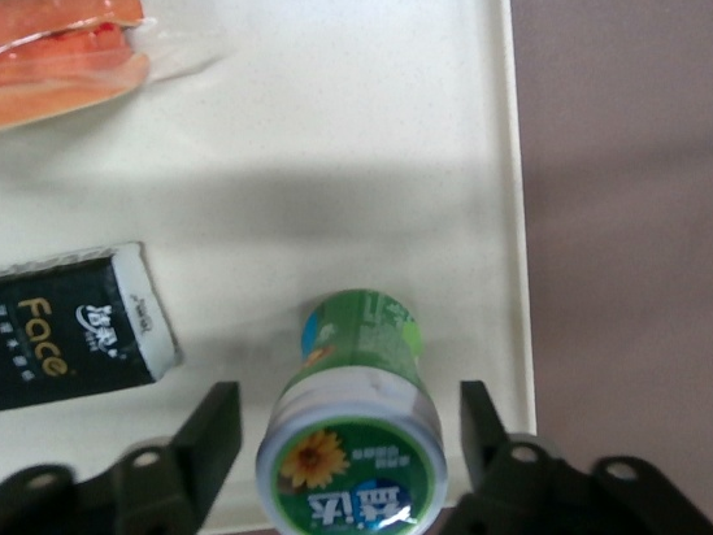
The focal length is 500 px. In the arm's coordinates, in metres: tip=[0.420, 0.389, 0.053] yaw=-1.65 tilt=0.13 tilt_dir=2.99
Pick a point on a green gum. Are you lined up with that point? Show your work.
Green gum: pixel (355, 433)
Spot straight below the gripper: (353, 396)
Gap right in the picture: about 0.002 m
Gap up in the picture: about 0.003 m
Picture right, in the arm's axes = (cos(yaw), sin(yaw)) = (cos(-1.65), sin(-1.65)) = (-0.079, -0.997)
Picture up, in the arm's axes = (-sin(yaw), cos(yaw)) = (0.997, -0.079)
Move = gap right * picture right + gap up * picture up = 0.002 * (-0.079, -0.997) + 0.003 * (0.997, -0.079) = (0.003, -0.002) m
New position = tip + move = (0.420, 0.389) + (0.003, -0.002) = (0.423, 0.387) m
Length of the move = sqrt(0.003^2 + (-0.002)^2) = 0.004 m
Lined up (within 0.02 m)? 0.004 < 0.02, so yes
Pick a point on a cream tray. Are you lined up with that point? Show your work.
Cream tray: pixel (355, 120)
Spot straight below the gripper: (353, 396)
Gap right in the picture: about 0.000 m
Gap up in the picture: about 0.081 m
Picture right, in the arm's axes = (cos(yaw), sin(yaw)) = (cos(-1.65), sin(-1.65)) = (-0.079, -0.997)
Picture up, in the arm's axes = (-sin(yaw), cos(yaw)) = (0.997, -0.079)
Move = gap right * picture right + gap up * picture up = 0.000 * (-0.079, -0.997) + 0.081 * (0.997, -0.079) = (0.081, -0.006) m
New position = tip + move = (0.420, 0.389) + (0.081, -0.006) = (0.501, 0.383) m
Length of the move = sqrt(0.081^2 + (-0.006)^2) = 0.081 m
Lined up (within 0.02 m)? 0.081 >= 0.02, so no
